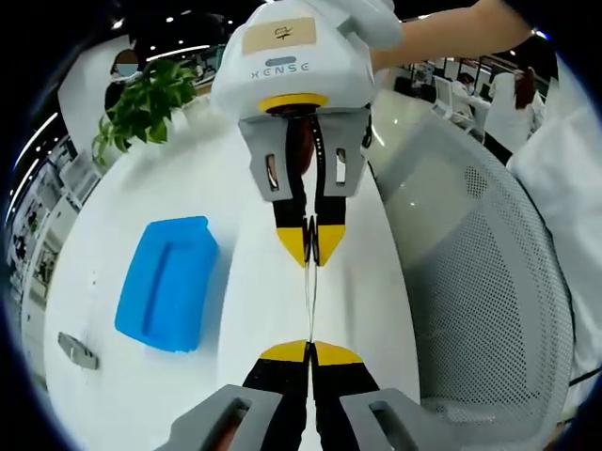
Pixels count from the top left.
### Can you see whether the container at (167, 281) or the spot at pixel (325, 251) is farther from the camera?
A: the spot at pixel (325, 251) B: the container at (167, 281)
B: the container at (167, 281)

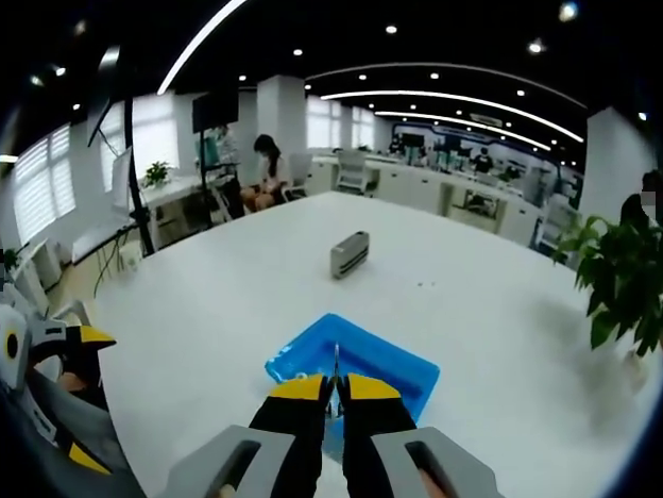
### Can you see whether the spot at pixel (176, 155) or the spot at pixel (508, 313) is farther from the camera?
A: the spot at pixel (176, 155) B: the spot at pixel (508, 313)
A: the spot at pixel (176, 155)

